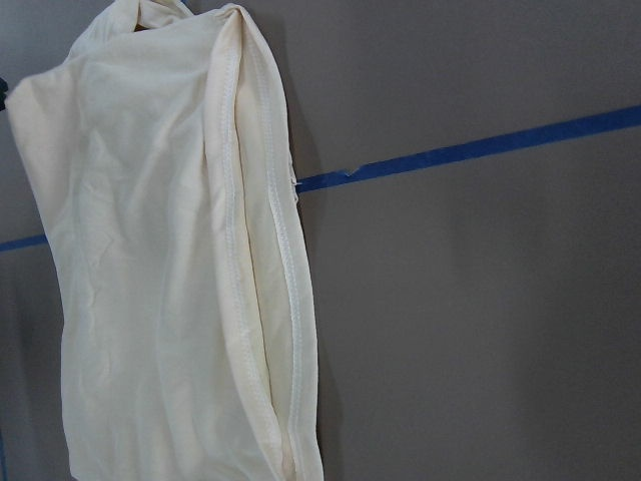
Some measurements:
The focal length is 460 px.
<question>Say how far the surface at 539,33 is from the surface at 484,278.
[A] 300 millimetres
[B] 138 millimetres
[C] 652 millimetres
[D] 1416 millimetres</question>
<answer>[B] 138 millimetres</answer>
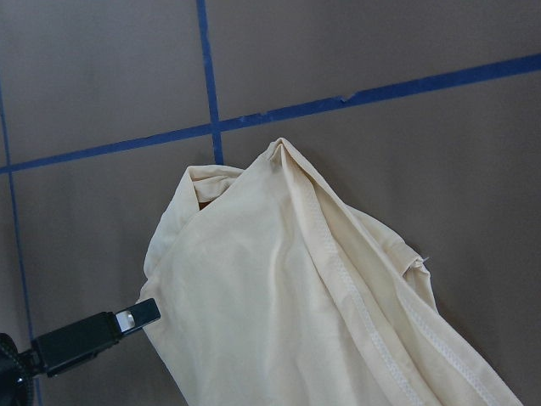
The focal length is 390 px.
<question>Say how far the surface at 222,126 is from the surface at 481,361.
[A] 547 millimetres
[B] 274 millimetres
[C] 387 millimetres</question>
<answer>[B] 274 millimetres</answer>
